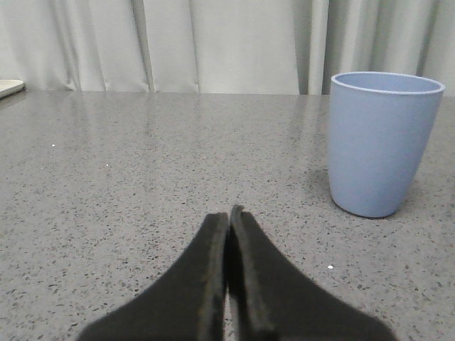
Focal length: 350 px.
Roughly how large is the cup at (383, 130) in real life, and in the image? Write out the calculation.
Real size: about 12.0 cm
Endpoints: (374, 217), (389, 73)
Apparent size = sqrt((389 - 374)^2 + (217 - 73)^2) = 145 px
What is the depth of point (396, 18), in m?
0.644
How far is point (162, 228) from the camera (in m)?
0.267
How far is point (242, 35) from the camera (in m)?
0.639
